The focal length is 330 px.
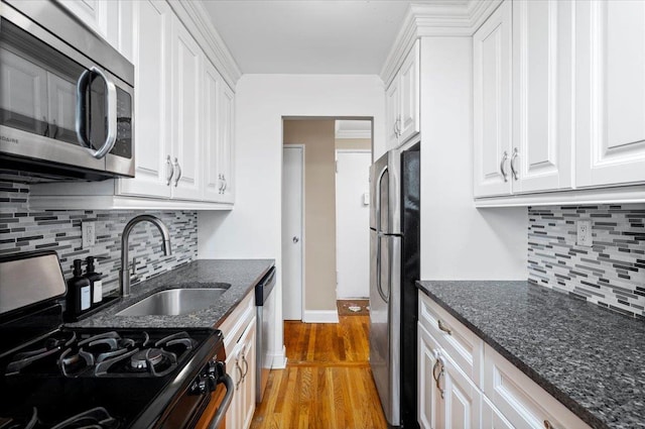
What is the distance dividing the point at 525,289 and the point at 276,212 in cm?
187

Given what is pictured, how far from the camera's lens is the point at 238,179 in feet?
9.21

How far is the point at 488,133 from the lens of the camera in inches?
68.3

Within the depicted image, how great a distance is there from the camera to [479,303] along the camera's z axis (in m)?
1.47

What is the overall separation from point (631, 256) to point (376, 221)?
51.4 inches

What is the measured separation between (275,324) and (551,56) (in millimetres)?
2509

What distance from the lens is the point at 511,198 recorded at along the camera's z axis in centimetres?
156

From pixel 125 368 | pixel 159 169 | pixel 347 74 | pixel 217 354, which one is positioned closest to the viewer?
pixel 125 368

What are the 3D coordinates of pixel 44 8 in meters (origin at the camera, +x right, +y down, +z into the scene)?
(-0.69, -0.51, 0.80)

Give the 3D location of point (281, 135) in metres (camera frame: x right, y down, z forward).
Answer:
(-0.36, -0.69, 2.85)

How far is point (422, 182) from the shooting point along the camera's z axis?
1.93 meters

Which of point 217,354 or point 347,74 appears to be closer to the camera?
point 217,354

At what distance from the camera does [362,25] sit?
6.88 ft

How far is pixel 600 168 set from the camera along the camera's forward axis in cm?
103

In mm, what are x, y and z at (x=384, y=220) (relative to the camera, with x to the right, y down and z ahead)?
(393, 38, 2064)

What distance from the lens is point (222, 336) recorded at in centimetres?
119

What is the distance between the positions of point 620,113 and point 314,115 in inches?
85.5

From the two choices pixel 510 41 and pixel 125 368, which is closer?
pixel 125 368

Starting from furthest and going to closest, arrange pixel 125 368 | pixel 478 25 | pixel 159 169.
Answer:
1. pixel 478 25
2. pixel 159 169
3. pixel 125 368

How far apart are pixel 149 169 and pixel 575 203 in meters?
1.65

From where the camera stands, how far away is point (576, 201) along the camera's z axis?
115 cm

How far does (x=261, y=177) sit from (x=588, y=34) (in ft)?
7.38

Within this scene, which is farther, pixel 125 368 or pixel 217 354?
pixel 217 354
